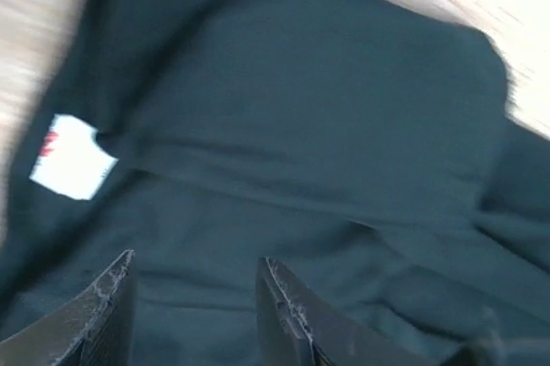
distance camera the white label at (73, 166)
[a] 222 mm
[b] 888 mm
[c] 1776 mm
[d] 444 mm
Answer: [a]
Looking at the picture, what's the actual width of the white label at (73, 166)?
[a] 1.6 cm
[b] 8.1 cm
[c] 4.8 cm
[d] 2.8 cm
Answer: [d]
